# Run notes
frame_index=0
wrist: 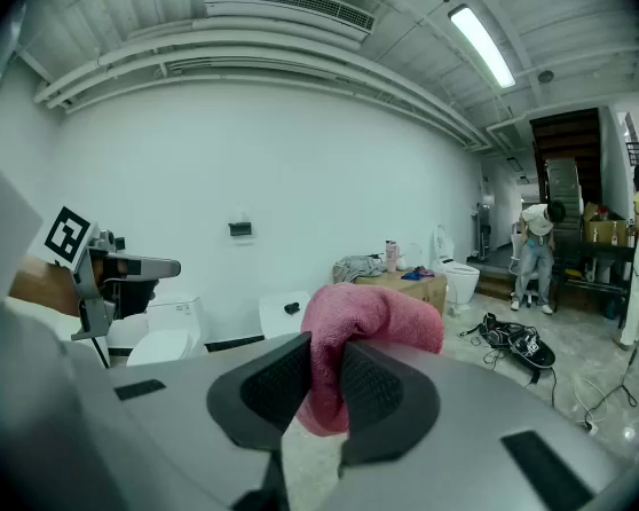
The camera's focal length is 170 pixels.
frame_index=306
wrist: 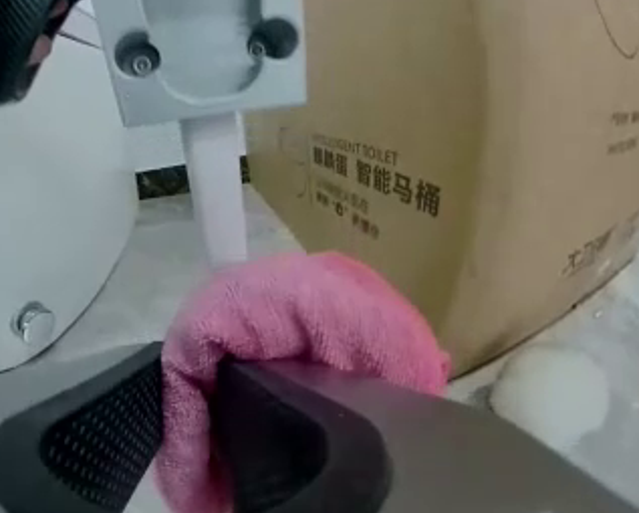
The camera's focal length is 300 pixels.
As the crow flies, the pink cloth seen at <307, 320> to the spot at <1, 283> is 36 cm.
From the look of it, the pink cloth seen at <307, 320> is 11 cm from the camera.
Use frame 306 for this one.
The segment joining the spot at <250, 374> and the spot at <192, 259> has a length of 51 cm.
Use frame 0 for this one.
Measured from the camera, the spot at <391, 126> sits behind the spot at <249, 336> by 29 cm.
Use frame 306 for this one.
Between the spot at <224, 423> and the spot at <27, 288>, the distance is 35 cm.
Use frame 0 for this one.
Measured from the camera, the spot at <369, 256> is 175 cm away.
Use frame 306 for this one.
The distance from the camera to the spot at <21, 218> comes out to 24 cm.
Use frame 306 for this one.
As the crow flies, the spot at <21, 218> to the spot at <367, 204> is 41 cm.
